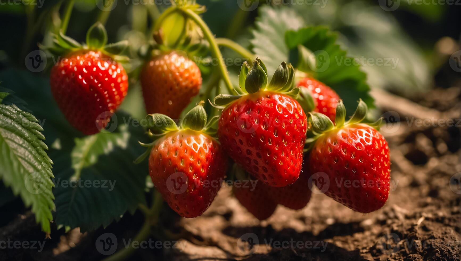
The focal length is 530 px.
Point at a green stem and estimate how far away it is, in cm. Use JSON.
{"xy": [207, 36], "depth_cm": 22.1}
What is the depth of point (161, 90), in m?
0.220
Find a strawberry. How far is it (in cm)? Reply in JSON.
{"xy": [264, 125], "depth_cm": 19.3}
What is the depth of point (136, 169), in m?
0.230
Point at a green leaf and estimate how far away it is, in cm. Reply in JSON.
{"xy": [317, 49], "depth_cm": 25.6}
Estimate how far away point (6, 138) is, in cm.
18.0
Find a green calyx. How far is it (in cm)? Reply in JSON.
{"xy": [91, 44], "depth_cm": 22.2}
